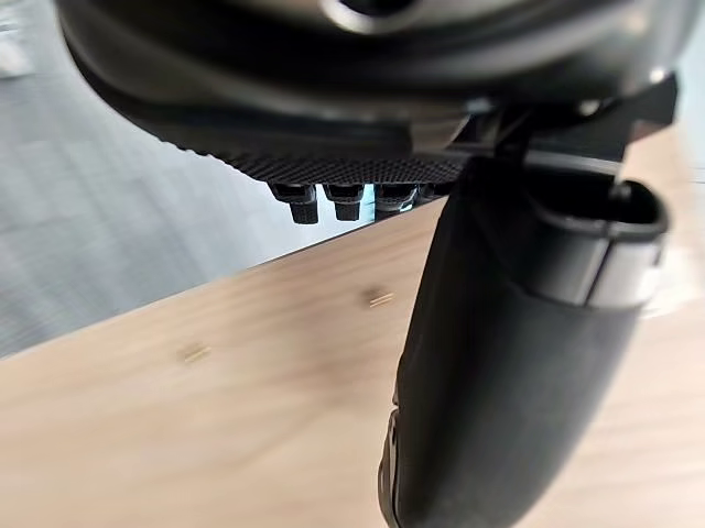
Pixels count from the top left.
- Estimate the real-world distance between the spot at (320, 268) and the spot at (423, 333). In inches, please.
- Approx. 4.2 in
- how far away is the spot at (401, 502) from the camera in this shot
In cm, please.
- Approx. 7.0 cm
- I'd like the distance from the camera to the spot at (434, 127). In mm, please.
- Approx. 48 mm
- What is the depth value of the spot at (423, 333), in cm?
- Approx. 6.0 cm
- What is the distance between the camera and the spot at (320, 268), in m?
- Approx. 0.160 m
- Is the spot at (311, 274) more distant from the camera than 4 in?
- Yes
